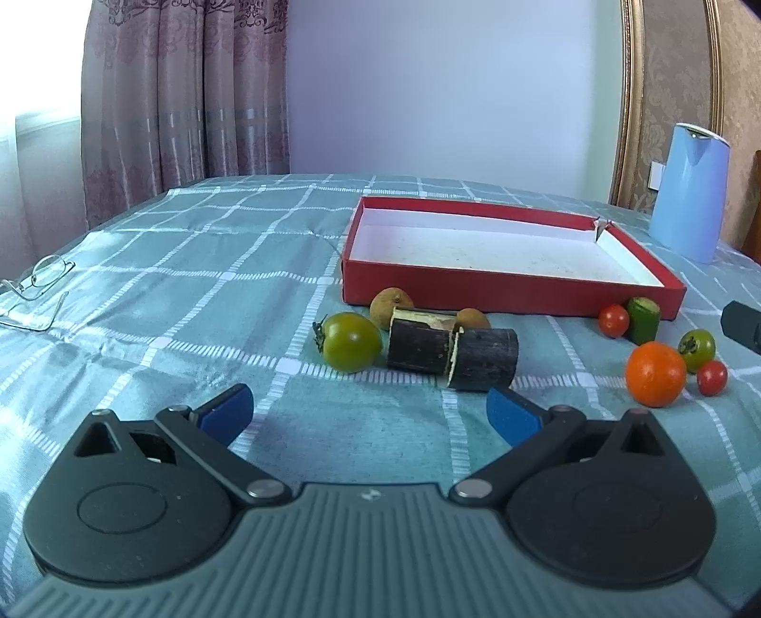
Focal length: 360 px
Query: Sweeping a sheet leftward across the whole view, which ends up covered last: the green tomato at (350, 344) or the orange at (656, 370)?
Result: the green tomato
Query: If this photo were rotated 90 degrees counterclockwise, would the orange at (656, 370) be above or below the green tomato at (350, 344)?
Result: above
